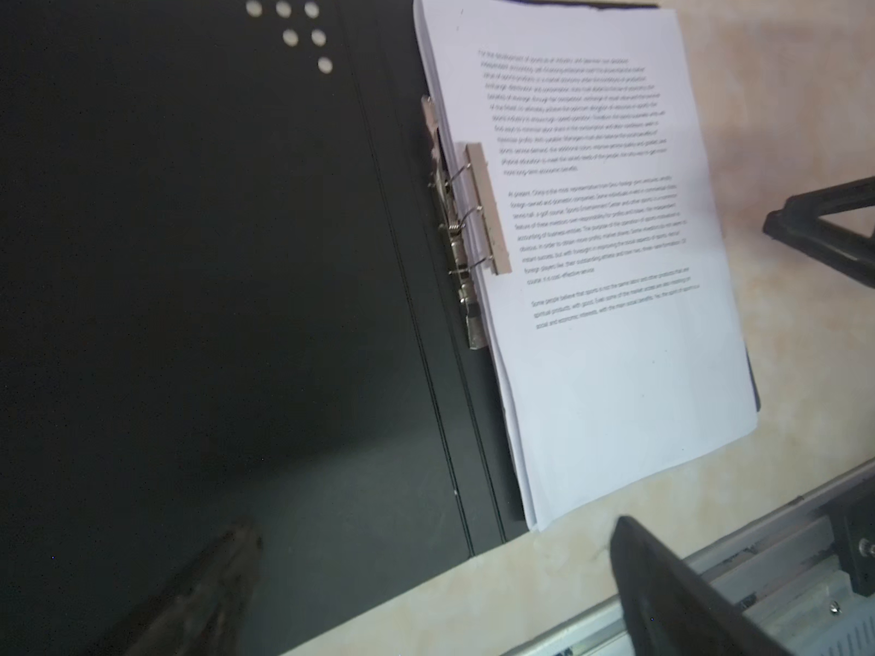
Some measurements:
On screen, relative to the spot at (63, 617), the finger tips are higher.
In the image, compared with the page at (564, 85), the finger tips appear lower.
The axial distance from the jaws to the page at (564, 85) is 225 millimetres.
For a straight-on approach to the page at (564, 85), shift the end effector 91 millimetres right and 113 millimetres up.
